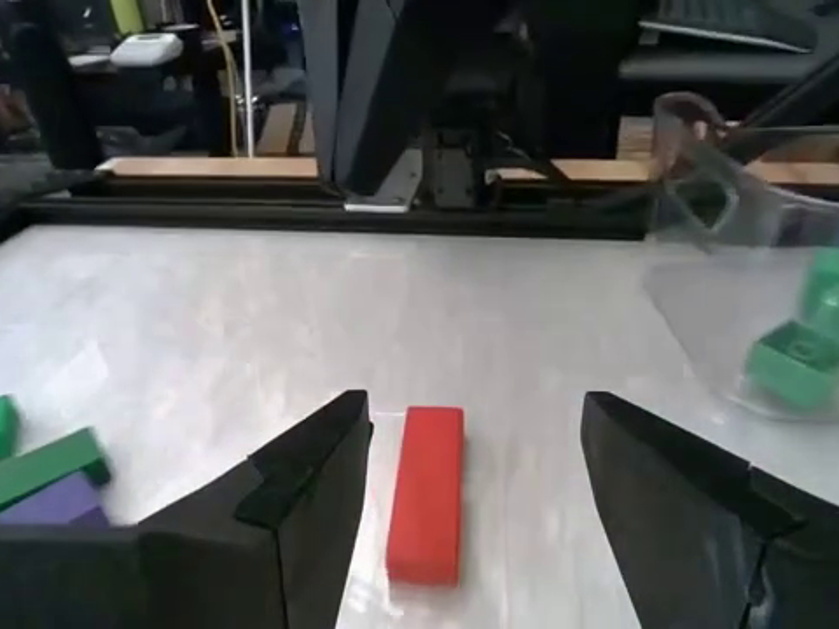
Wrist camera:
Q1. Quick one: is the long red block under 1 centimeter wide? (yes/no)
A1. no

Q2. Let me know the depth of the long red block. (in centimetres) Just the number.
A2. 21.8

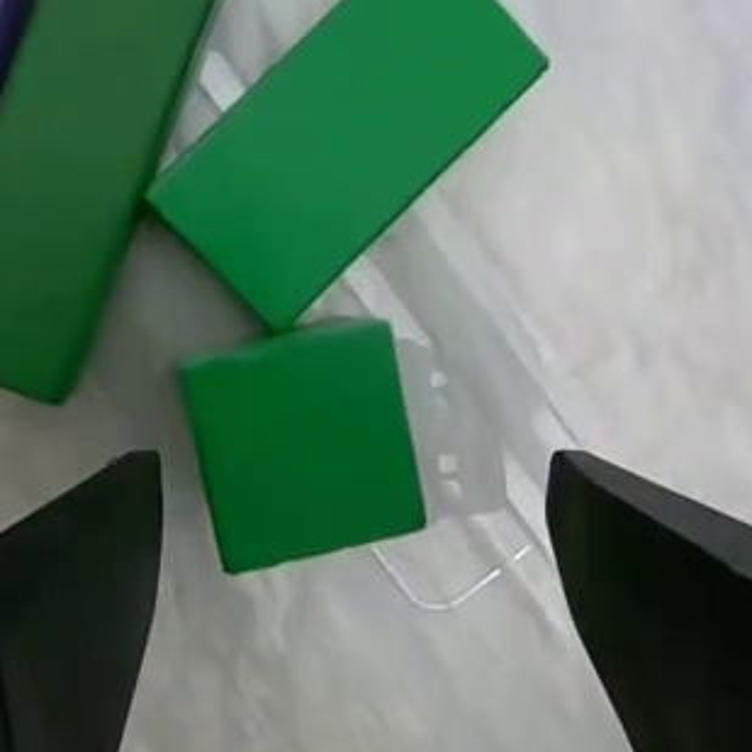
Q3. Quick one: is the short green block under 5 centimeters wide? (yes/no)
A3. yes

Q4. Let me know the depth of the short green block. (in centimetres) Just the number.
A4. 12.0

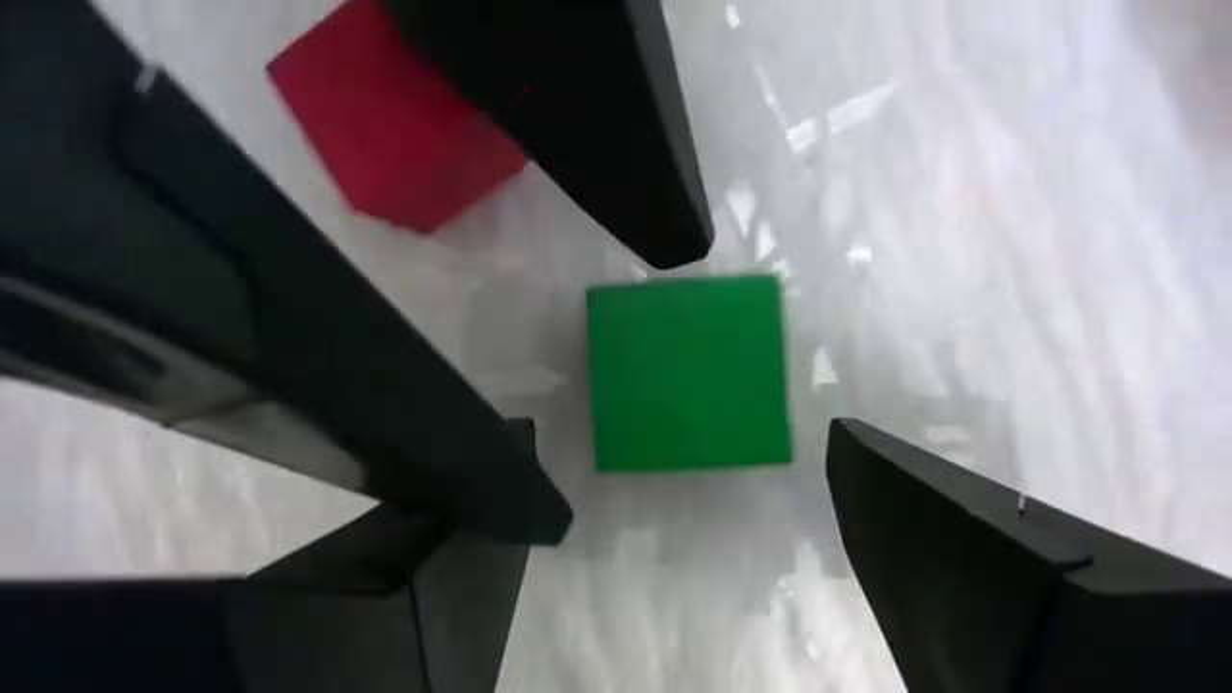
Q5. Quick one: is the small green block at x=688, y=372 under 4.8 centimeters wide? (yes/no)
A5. yes

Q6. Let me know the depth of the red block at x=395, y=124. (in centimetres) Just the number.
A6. 10.7

